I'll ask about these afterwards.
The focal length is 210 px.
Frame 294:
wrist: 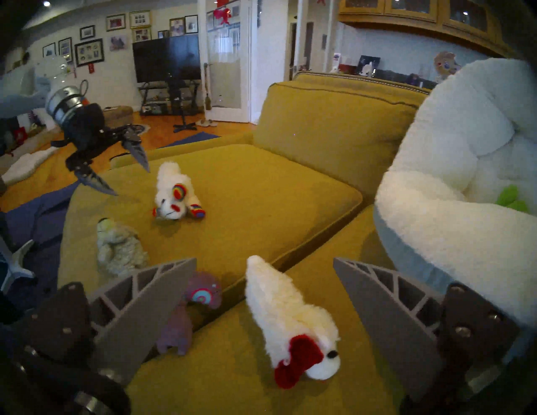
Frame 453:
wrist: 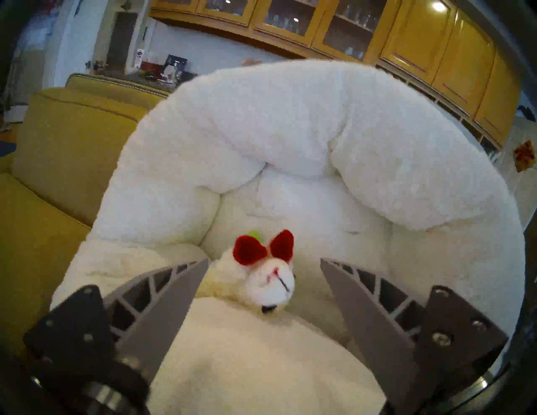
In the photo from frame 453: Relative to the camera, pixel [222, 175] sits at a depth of 1.0 ft.
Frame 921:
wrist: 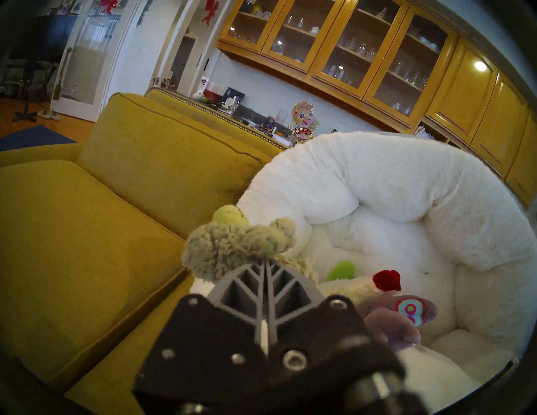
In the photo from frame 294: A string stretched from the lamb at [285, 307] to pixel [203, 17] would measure 13.3 ft.
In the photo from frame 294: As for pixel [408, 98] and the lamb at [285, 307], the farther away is pixel [408, 98].
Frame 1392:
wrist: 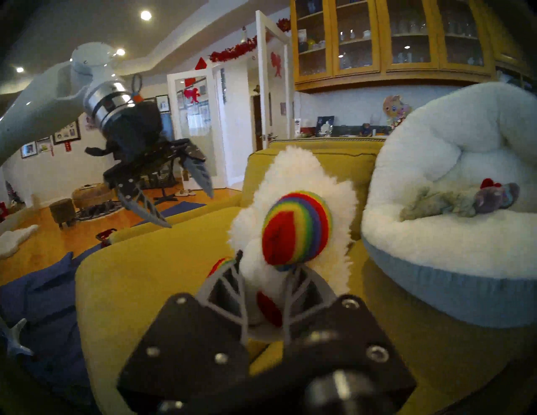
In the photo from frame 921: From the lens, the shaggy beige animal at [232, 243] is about 0.4 ft away.
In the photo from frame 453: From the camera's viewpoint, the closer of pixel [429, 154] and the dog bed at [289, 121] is pixel [429, 154].
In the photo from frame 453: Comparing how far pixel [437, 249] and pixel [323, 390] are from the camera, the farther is pixel [437, 249].
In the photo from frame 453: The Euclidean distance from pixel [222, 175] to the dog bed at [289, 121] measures 0.4 ft.
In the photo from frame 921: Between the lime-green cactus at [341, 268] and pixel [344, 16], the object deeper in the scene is pixel [344, 16].
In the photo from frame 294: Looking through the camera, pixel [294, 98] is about 2.4 ft away.
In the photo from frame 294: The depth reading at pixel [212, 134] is 9.6 ft.
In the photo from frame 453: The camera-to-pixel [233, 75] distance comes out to 0.6 ft.
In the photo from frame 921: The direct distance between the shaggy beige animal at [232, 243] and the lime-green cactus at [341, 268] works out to 0.9 ft.
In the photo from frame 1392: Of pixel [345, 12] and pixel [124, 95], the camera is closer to pixel [124, 95].
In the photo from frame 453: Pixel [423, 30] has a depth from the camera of 3.3 ft.
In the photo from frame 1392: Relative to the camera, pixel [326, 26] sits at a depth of 5.1 ft.
